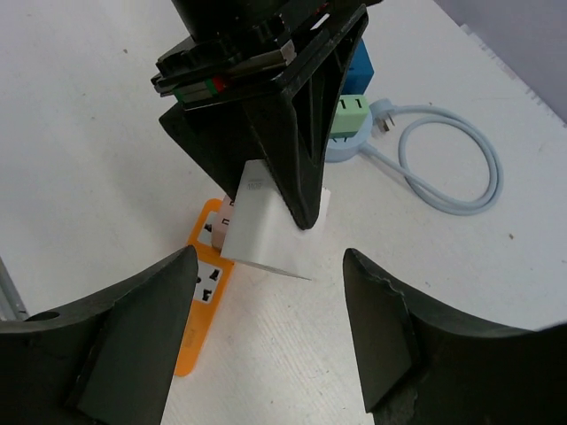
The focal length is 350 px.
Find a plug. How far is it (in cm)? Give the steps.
Position in the image: (383, 110)
Endpoints: (376, 119), (394, 108)
Apparent size = √((394 − 376)² + (119 − 108)²) = 21 px
Real size ≈ 2.7 cm
Distance = focal length × real size ÷ apparent size = 350 × 2.7 ÷ 21 = 45.0 cm
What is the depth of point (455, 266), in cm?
39.8
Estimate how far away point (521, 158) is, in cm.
48.4
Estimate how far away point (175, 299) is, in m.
0.12
